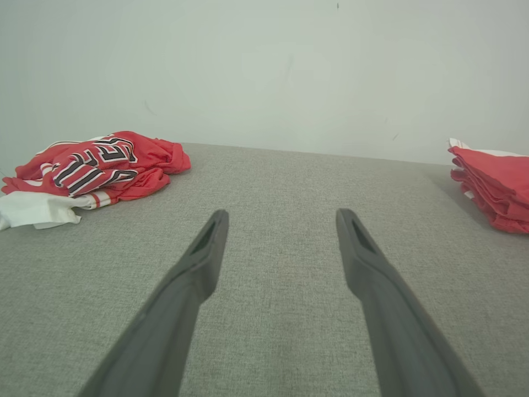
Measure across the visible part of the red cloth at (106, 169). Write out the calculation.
Physical size ≈ 22.8 cm
Edge pixels: (3, 187), (187, 155)
Size in pixels = sqrt((187 - 3)^2 + (187 - 155)^2) = 187 px
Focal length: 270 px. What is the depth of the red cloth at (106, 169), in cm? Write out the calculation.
Depth = focal length * physical size / size in pixels = 270 * 22.8 / 187 = 32.9 cm
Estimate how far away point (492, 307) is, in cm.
21.9
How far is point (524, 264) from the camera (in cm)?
26.0
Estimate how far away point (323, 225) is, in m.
0.288
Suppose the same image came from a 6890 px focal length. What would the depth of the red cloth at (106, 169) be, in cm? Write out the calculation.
Depth = focal length * physical size / size in pixels = 6890 * 22.8 / 187 = 840.1 cm
